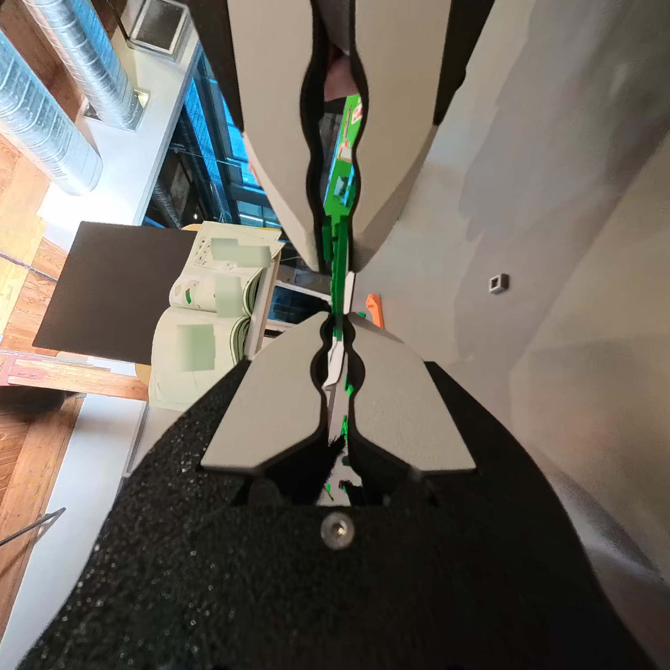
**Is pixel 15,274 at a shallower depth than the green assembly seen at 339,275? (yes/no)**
no

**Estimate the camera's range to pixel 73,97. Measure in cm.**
about 268.6 cm

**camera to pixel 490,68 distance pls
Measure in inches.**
about 7.6 in

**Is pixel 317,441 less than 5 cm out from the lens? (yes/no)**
no

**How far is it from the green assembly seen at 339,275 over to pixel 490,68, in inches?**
about 8.3 in

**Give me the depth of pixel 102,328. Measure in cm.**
about 55.3 cm

